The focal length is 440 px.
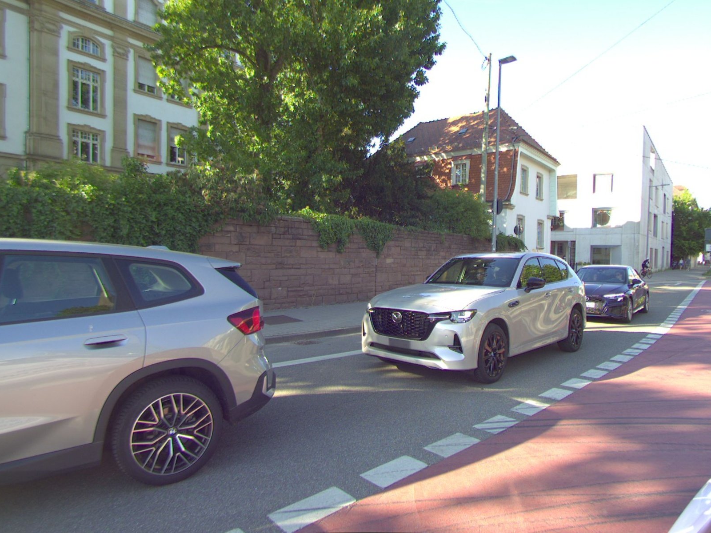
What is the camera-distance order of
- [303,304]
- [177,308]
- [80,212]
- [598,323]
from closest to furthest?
[177,308]
[80,212]
[598,323]
[303,304]

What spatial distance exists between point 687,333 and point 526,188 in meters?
20.2

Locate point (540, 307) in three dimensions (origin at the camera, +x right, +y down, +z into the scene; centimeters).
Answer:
(275, 58, 649)

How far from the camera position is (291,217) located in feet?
39.0

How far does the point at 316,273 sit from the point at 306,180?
14.3 ft

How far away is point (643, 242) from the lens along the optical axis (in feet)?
133

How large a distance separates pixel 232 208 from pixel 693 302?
51.3ft

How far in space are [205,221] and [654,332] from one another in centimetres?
1007

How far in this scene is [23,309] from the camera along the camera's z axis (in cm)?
314

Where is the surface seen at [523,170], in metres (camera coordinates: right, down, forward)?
(10.55, -5.79, 27.30)

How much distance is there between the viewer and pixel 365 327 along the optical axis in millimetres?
6431

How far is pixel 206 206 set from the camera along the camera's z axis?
10.2 m

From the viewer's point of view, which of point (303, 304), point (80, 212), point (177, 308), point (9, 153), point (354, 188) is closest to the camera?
point (177, 308)

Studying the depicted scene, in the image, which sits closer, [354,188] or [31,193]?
[31,193]

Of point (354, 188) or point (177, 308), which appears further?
point (354, 188)

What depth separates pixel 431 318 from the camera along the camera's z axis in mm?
5344

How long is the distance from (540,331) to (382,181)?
11.3 meters

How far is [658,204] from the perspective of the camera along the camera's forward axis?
1870 inches

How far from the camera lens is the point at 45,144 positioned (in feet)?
84.5

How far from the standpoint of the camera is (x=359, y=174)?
728 inches

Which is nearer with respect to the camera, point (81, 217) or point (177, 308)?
point (177, 308)

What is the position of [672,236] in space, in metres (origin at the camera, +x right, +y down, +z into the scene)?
(44.09, -4.01, 59.97)

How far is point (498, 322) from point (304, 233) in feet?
24.7
